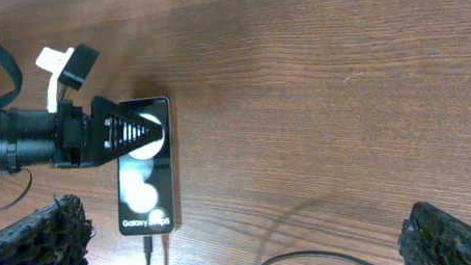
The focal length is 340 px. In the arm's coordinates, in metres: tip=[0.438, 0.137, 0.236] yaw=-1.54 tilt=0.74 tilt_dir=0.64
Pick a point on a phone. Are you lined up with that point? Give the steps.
Phone: at (144, 165)
Where the gripper would land if it went straight down: (372, 169)
Gap right in the image ≈ -0.271 m
Gap up in the image ≈ -0.006 m
Image right, in the arm's axes = (cos(yaw), sin(yaw)) = (cos(-1.54), sin(-1.54)) = (0.031, -1.000)
Image up, in the arm's axes = (-sin(yaw), cos(yaw)) = (1.000, 0.031)
Move = gap right × image right + gap up × image up = -0.271 × (0.031, -1.000) + (-0.006) × (1.000, 0.031) = (-0.014, 0.271) m
New position = tip + move = (0.438, 0.137) + (-0.014, 0.271) = (0.424, 0.408) m
Length of the move = √((-0.014)² + 0.271²) = 0.271 m
Lined up (within 0.02 m)? 0.271 ≥ 0.02, so no
